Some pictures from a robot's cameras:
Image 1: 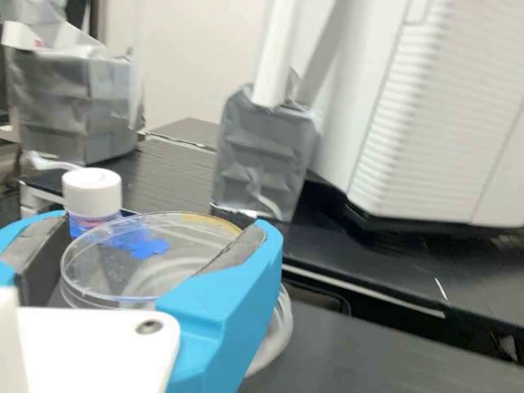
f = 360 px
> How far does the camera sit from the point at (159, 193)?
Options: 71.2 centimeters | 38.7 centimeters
38.7 centimeters
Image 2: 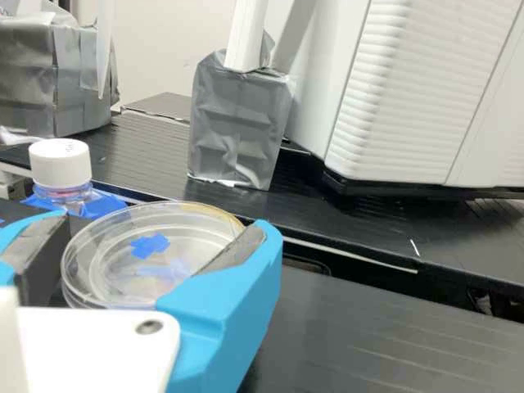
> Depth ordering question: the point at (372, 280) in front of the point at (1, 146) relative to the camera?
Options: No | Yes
Yes
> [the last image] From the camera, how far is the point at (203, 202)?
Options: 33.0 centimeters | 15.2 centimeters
33.0 centimeters
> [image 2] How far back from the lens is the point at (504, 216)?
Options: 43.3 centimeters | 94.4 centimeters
43.3 centimeters
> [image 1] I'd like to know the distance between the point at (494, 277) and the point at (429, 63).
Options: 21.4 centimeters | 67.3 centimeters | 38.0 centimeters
21.4 centimeters
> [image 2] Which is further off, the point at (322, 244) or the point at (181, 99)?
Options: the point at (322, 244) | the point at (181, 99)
the point at (181, 99)
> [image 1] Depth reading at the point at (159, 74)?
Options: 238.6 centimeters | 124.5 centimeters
124.5 centimeters
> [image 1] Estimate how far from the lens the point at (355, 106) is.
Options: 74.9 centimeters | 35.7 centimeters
35.7 centimeters
